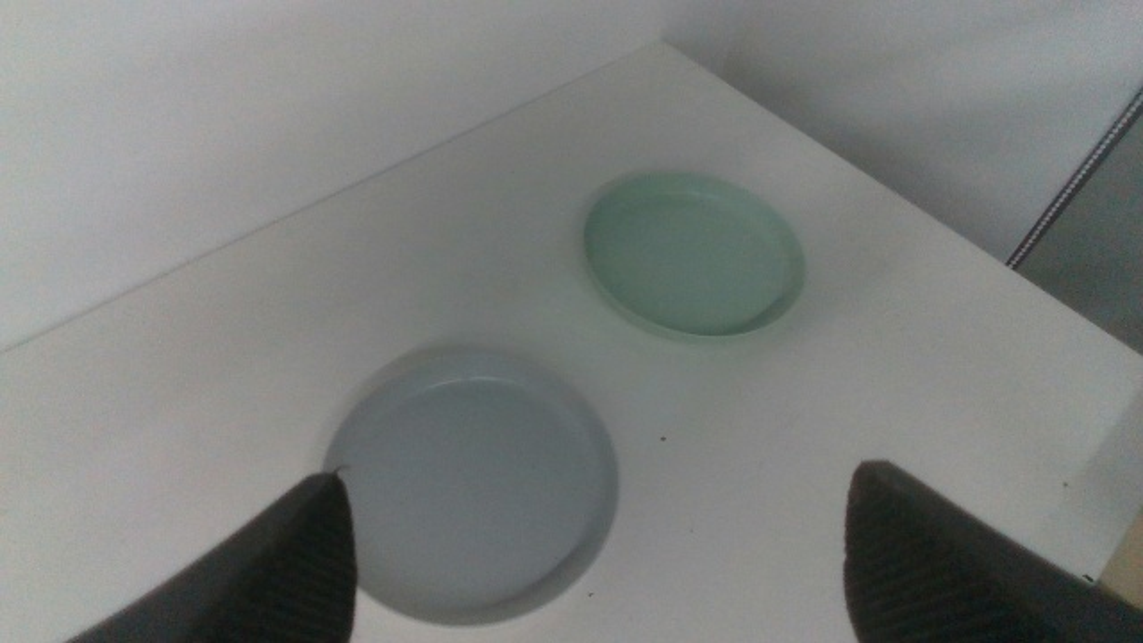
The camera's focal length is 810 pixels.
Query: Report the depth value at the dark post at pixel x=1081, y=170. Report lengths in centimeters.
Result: 77.6 cm
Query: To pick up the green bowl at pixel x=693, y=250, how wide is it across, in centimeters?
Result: 18.5 cm
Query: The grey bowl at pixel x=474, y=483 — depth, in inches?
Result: 20.7 in
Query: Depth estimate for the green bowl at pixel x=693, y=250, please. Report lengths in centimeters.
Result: 68.8 cm
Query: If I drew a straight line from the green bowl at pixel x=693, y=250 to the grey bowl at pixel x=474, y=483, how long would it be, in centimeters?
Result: 28.5 cm
